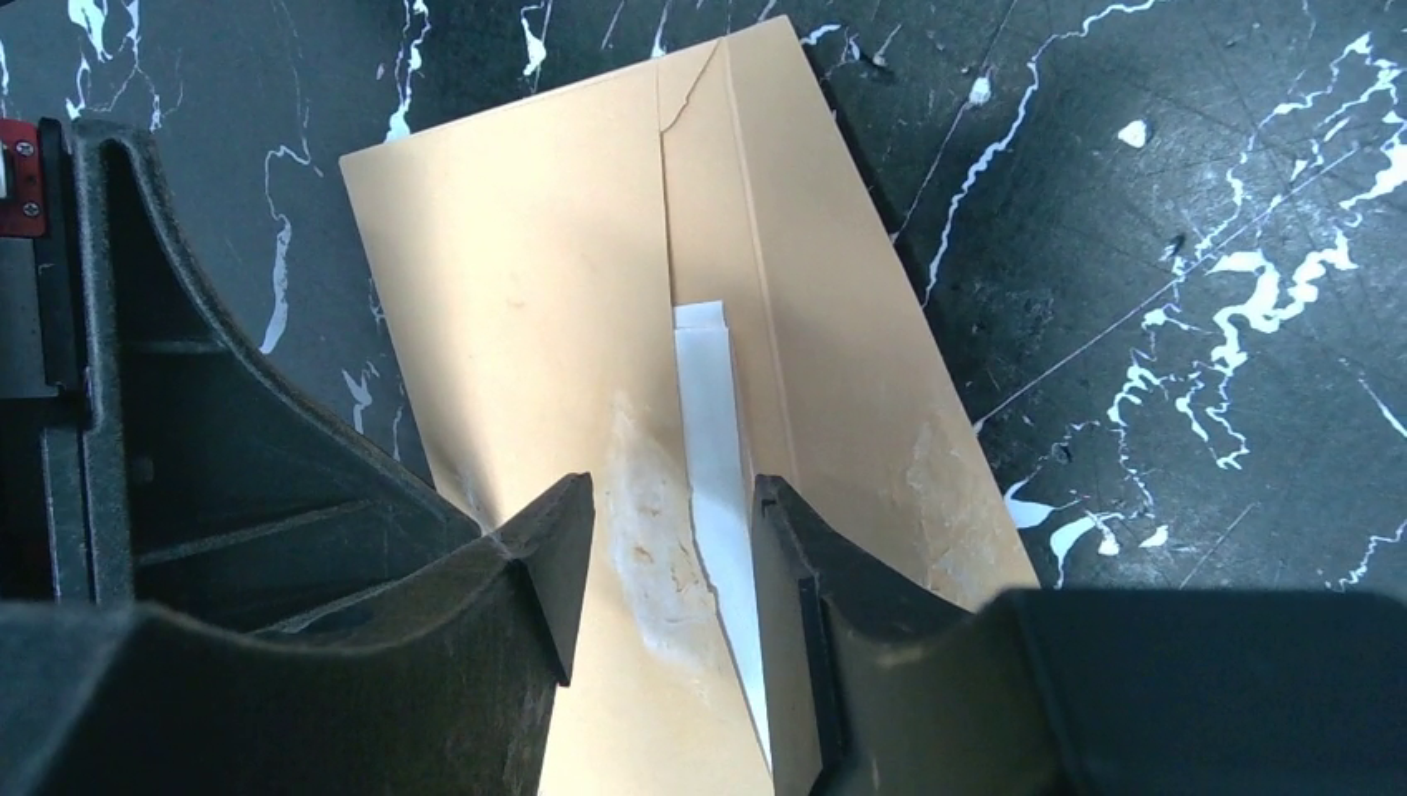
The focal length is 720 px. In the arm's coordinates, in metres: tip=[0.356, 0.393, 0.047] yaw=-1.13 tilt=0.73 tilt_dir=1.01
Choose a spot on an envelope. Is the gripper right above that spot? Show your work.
Envelope: at (647, 191)
Where the gripper would land: (712, 455)
Gap right in the image ≈ -0.015 m
Gap up in the image ≈ 0.060 m
Image right, in the arm's axes = (cos(yaw), sin(yaw)) = (cos(-1.13), sin(-1.13)) = (0.427, -0.904)
Image up, in the arm's axes = (-sin(yaw), cos(yaw)) = (0.904, 0.427)
Move = gap right * image right + gap up * image up = -0.015 * (0.427, -0.904) + 0.060 * (0.904, 0.427) = (0.048, 0.039) m
Goal = tip + move = (0.356, 0.393) + (0.048, 0.039) = (0.404, 0.432) m
Length of the move = sqrt(0.048^2 + 0.039^2) = 0.062 m
Lined up (within 0.02 m)? 0.062 >= 0.02, so no
